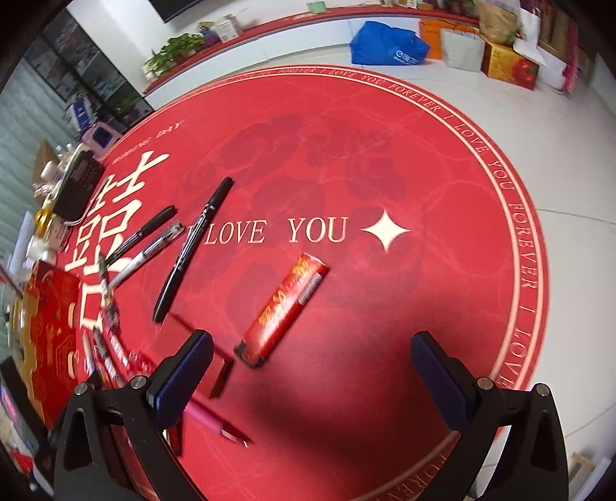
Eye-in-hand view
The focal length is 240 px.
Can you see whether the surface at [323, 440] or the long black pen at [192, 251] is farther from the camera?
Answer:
the long black pen at [192, 251]
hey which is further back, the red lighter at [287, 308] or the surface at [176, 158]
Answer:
the surface at [176, 158]
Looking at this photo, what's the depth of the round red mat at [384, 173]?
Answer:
about 0.161 m
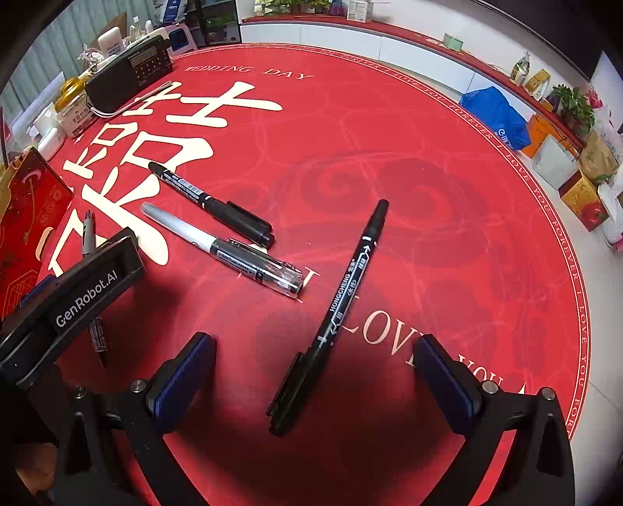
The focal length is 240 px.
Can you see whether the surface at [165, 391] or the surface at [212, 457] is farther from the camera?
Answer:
the surface at [212, 457]
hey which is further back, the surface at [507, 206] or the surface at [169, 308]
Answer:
the surface at [507, 206]
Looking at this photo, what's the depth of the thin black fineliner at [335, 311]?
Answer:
about 0.112 m
